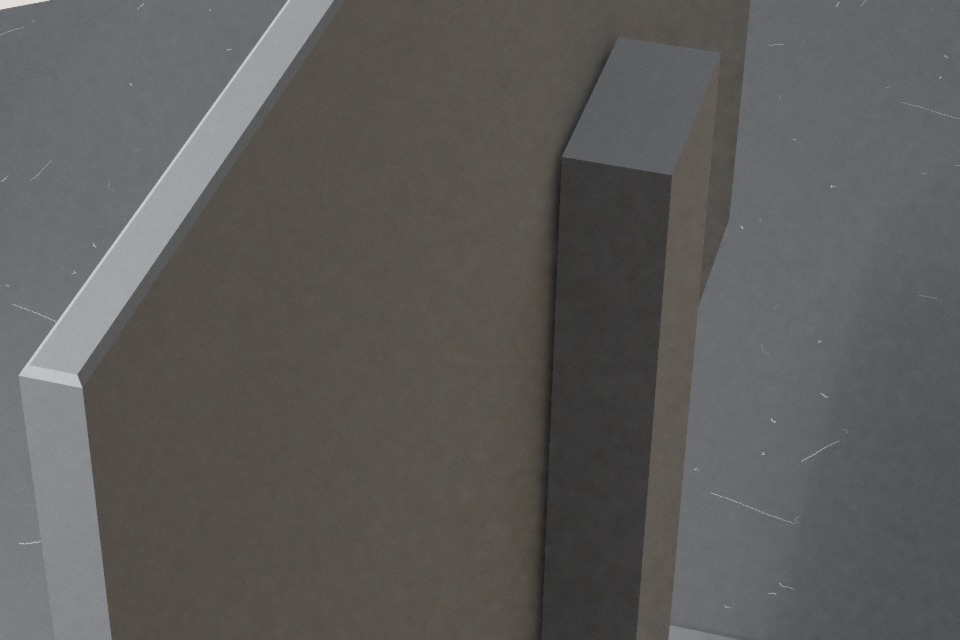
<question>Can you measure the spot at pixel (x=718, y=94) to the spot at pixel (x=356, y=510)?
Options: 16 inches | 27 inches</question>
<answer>16 inches</answer>
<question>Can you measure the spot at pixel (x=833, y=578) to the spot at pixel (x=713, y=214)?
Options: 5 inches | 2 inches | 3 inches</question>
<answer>5 inches</answer>
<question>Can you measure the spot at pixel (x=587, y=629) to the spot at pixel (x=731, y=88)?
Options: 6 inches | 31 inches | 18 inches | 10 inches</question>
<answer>10 inches</answer>
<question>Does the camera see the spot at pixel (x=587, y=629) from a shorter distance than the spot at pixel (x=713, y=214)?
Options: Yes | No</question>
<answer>Yes</answer>
